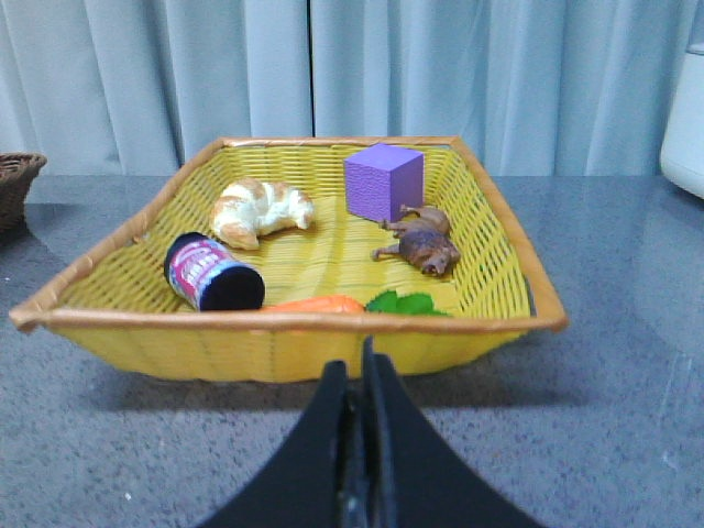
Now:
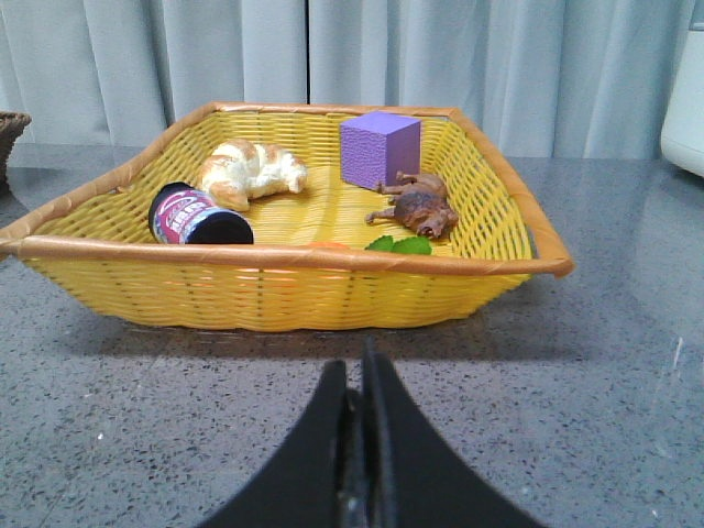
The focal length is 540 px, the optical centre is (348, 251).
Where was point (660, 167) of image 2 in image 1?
[660, 185]
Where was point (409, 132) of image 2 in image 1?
[412, 166]
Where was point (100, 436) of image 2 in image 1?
[128, 496]
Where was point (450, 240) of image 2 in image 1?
[453, 277]
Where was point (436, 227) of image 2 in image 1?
[439, 265]
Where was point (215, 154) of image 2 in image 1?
[225, 195]
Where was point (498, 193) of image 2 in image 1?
[498, 235]
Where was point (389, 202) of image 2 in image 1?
[394, 236]
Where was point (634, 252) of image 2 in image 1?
[633, 283]
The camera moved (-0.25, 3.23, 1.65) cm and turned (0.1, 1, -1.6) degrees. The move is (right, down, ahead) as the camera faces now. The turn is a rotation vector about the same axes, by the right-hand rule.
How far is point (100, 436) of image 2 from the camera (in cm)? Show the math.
In image 1: (128, 496)
Lens distortion: small
Without the rotation = (128, 496) rotated by (-0.1, -1, 1.6) degrees = (110, 493)
Disparity in y = 493 - 436 = 57 px
Pixels from centre = 493 - 251 = 242 px
Depth = (focal length * move down - pixels from centre * move ahead) / disparity = (540 * 3.23 - 242 * 1.65) / 57 = (1744.2 - 399.3) / 57 = 1344.9 / 57 = 23.6 cm
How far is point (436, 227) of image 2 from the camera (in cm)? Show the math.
In image 1: (439, 265)
Lens distortion: small
Without the rotation = (439, 265) rotated by (-0.1, -1, 1.6) degrees = (429, 268)
Disparity in y = 268 - 227 = 41 px
Pixels from centre = 268 - 251 = 17 px
Depth = (focal length * move down - pixels from centre * move ahead) / disparity = (540 * 3.23 - 17 * 1.65) / 41 = (1744.2 - 28.05) / 41 = 1716.15 / 41 = 41.9 cm
